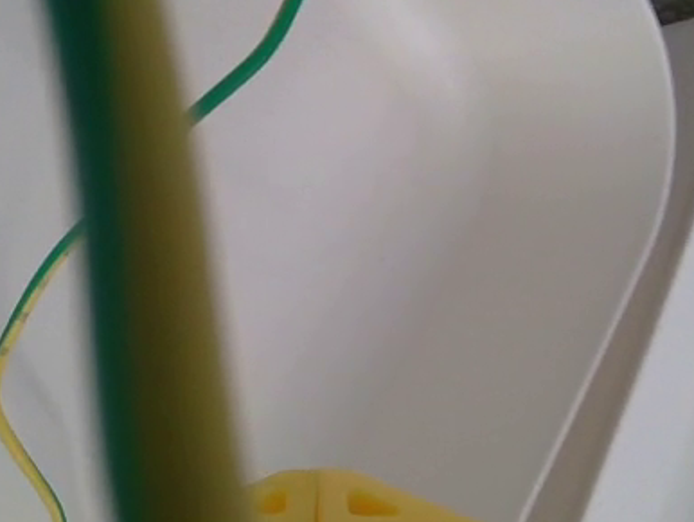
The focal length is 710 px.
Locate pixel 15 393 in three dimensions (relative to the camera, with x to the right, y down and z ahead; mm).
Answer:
(-84, 33, 173)

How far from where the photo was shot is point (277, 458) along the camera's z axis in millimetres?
223

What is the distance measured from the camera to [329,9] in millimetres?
222

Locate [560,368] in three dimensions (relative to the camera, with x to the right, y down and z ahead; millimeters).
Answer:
(57, 29, 195)

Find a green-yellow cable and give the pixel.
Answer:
[115, 173]

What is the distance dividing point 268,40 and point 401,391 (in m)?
0.116

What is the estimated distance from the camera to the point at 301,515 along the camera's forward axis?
0.077 metres

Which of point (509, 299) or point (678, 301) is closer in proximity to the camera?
point (509, 299)

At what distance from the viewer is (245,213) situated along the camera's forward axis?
21.0cm

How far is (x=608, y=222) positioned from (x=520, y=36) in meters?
0.072

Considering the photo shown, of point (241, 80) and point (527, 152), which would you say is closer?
point (241, 80)

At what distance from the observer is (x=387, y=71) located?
23.8 cm

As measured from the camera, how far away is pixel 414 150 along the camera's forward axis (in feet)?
0.807

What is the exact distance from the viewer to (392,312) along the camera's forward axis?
23.8cm

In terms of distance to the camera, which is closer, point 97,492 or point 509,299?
point 97,492

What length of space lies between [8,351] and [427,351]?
0.123 m

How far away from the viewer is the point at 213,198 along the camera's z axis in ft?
0.666

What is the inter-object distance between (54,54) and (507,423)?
0.154 metres
